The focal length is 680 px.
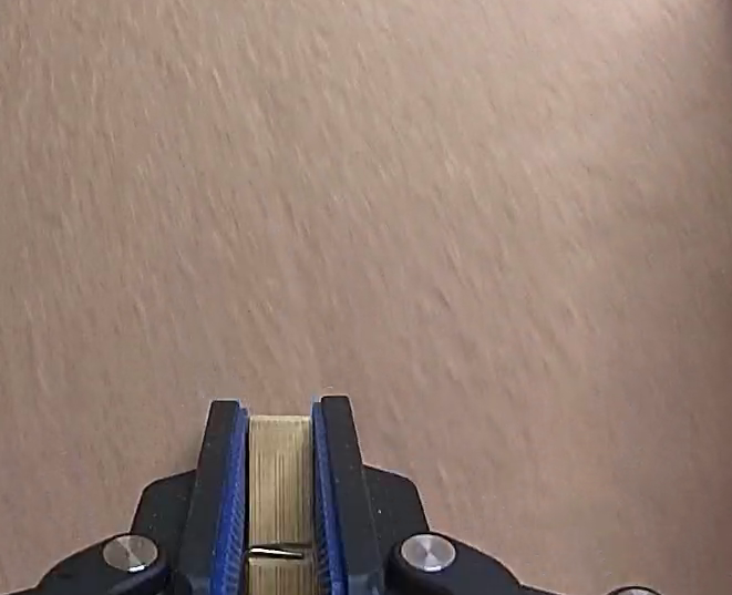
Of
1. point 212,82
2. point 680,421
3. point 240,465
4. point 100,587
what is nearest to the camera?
point 100,587

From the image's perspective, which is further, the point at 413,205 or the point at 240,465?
the point at 413,205

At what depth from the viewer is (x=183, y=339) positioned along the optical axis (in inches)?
5.39

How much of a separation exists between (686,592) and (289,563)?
0.078m

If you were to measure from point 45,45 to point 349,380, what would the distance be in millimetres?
118

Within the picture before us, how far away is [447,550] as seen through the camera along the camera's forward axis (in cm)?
8.2

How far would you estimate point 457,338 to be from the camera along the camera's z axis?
0.132m

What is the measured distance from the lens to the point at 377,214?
0.454 ft

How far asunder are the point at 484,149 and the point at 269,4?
6.3cm

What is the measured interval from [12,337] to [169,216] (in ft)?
0.153

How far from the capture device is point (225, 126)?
0.480ft

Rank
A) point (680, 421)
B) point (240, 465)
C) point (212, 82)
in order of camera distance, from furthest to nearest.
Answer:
point (212, 82) > point (680, 421) > point (240, 465)

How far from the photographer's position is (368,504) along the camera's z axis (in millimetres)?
90

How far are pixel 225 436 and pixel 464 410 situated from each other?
0.047 m

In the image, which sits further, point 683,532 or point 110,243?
point 110,243

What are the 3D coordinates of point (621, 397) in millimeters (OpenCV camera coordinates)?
(50, 20, 126)

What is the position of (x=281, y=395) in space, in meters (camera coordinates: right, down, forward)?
(-0.016, 0.019, 0.133)

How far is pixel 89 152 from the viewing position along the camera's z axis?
149 mm

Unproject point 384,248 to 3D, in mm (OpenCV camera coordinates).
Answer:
(4, -10, 137)

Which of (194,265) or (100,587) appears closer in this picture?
(100,587)

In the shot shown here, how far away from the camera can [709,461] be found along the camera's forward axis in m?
0.121

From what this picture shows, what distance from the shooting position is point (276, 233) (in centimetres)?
14.0

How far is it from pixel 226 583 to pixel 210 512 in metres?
0.012
